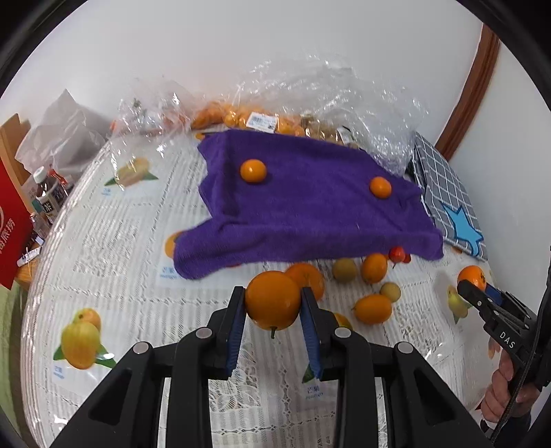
Measured from the camera, the closer of the spot at 415,313 and the spot at 205,156 is the spot at 415,313.
Of the spot at 255,216 and the spot at 103,336, the one farther from the camera is the spot at 255,216.
Looking through the camera, the spot at 291,358 is about 16.3 cm away.
